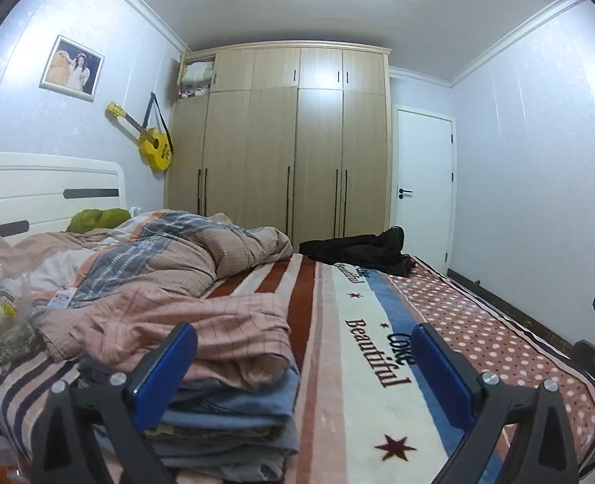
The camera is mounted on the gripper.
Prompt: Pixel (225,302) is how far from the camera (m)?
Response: Somewhere near 0.319 metres.

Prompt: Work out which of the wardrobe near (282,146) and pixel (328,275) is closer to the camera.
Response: Should be pixel (328,275).

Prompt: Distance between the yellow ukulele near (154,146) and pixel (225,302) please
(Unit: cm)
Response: Looks like 215.6 centimetres.

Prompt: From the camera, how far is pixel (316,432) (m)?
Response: The depth is 0.277 metres.

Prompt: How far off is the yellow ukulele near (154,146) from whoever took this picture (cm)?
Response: That's 186.7 centimetres.

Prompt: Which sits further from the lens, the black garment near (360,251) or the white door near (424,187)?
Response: The white door sits farther back.

